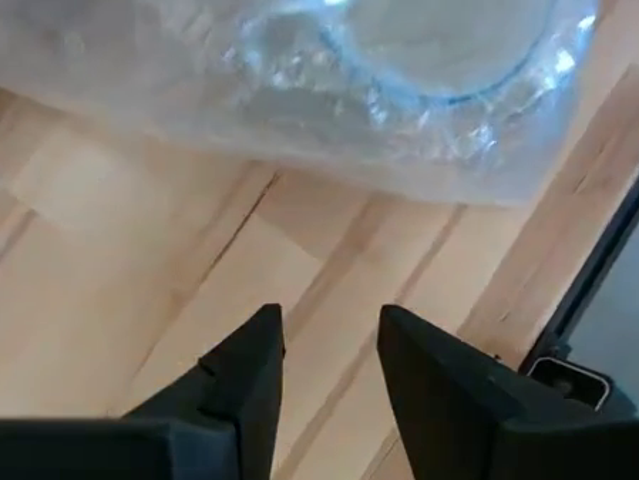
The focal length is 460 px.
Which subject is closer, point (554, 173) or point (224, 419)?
point (224, 419)

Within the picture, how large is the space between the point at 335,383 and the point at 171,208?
0.120 metres

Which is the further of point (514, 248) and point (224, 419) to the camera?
point (514, 248)

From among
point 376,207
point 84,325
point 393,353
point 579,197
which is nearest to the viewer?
point 393,353

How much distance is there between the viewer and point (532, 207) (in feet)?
0.903

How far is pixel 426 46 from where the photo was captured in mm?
247

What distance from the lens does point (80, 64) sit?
0.191 meters

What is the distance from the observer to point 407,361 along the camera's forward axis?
0.087 m

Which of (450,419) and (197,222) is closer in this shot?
(450,419)

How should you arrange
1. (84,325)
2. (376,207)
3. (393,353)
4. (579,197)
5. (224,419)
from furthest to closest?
(579,197) → (376,207) → (84,325) → (393,353) → (224,419)

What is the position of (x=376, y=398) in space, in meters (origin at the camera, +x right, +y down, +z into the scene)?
(0.030, 0.084, 0.245)

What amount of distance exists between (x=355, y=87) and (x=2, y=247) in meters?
0.177

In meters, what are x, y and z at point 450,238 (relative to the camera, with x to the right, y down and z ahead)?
(0.071, -0.001, 0.257)

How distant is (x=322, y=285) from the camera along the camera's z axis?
0.232 metres

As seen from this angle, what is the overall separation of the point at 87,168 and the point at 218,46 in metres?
0.081

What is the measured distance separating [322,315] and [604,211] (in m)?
0.193

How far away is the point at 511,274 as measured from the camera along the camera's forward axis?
0.893 feet

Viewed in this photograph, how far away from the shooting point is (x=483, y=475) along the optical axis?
0.205ft

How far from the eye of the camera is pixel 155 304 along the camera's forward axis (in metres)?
0.205

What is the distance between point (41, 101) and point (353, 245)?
0.509ft

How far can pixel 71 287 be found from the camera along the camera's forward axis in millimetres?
193

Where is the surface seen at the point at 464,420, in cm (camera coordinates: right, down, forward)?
(2.1, 2.6, 6.7)
